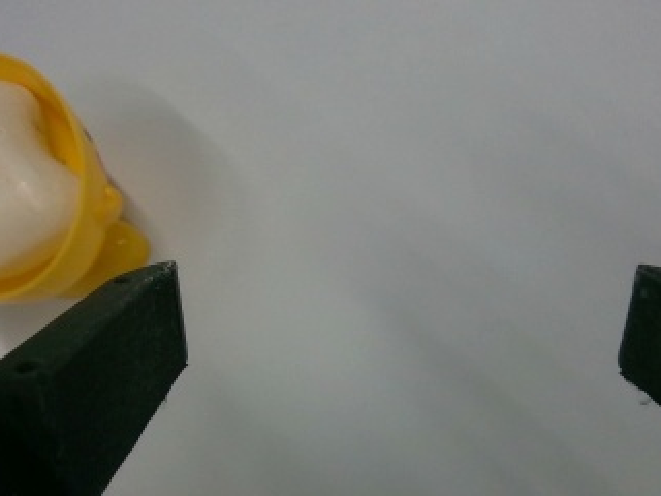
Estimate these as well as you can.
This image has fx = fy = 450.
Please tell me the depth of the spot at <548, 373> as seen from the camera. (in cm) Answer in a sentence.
In this image, the depth of the spot at <548, 373> is roughly 16.7 centimeters.

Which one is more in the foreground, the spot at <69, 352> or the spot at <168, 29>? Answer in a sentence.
Comparing the spot at <69, 352> with the spot at <168, 29>, the nearer to the camera is the spot at <69, 352>.

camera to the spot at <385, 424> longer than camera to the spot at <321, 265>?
no

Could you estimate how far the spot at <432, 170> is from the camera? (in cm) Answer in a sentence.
The z-distance from the camera to the spot at <432, 170> is 21.4 centimeters.

